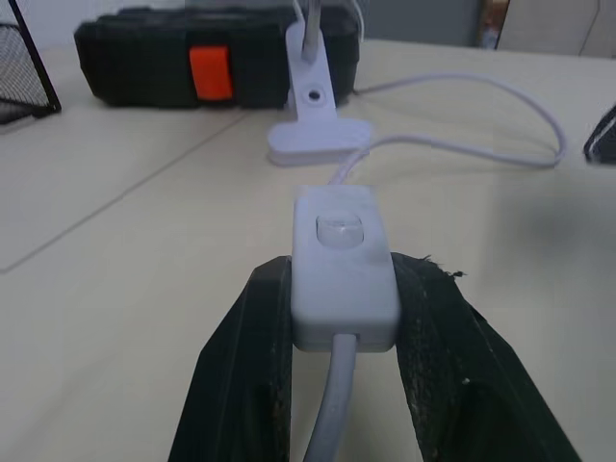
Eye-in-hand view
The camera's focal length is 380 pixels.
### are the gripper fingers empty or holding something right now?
holding something

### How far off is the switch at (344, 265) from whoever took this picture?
85 millimetres

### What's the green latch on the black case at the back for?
The latch-like piece on the black case is orange-red, not green, and it looks like it's for keeping the case closed.

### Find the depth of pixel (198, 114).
340 millimetres

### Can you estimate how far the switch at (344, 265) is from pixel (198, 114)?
298 millimetres

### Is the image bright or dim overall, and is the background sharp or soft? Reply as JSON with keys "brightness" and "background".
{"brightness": "dim", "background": "soft"}

